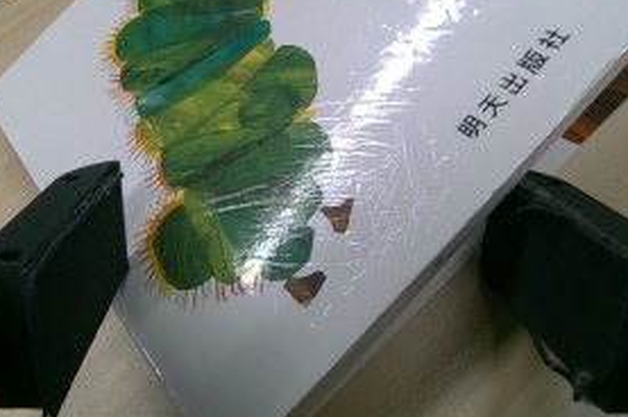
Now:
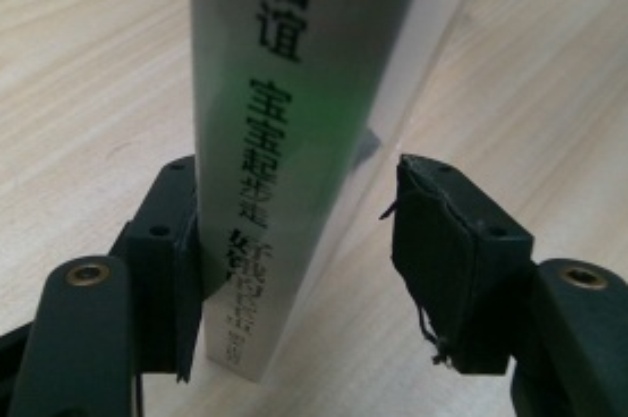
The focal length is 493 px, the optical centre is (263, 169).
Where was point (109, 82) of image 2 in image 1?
hidden
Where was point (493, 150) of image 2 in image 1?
hidden
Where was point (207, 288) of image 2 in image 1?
on the gripper
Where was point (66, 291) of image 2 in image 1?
on the gripper
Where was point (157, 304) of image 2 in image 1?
on the gripper
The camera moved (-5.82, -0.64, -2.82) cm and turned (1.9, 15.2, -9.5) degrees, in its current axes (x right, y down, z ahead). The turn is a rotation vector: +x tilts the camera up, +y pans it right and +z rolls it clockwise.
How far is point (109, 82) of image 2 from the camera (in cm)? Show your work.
In image 1: hidden, so can't triangulate
Estimated depth ≈ 17.0 cm
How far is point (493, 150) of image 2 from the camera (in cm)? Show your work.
In image 1: hidden, so can't triangulate
Estimated depth ≈ 16.5 cm
